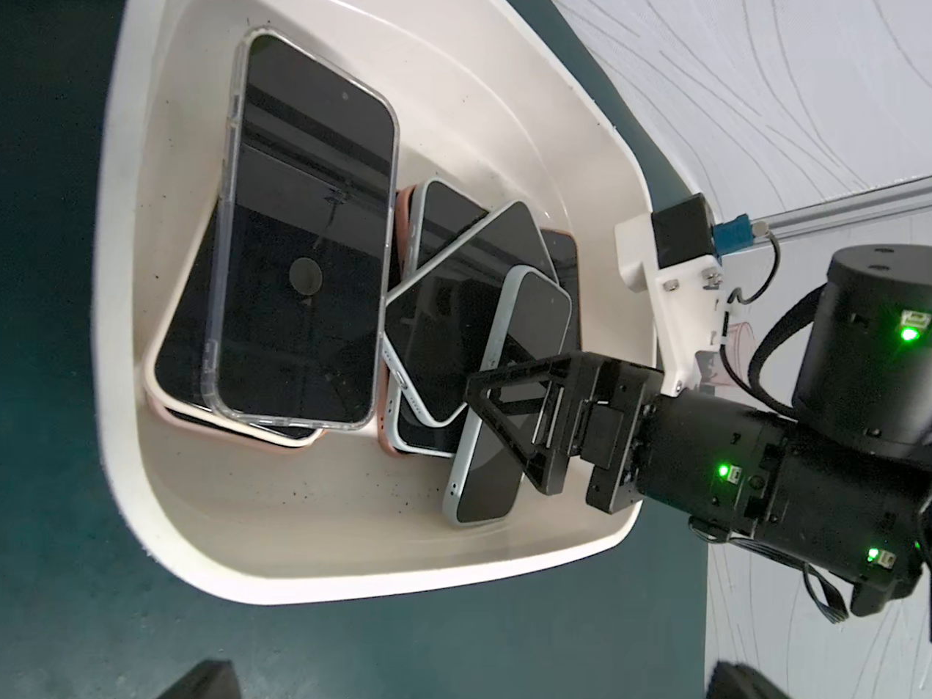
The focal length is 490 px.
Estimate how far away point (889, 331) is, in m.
0.15
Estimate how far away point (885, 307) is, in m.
0.15
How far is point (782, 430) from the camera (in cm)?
19.2
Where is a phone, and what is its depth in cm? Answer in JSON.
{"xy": [290, 368], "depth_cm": 21.3}
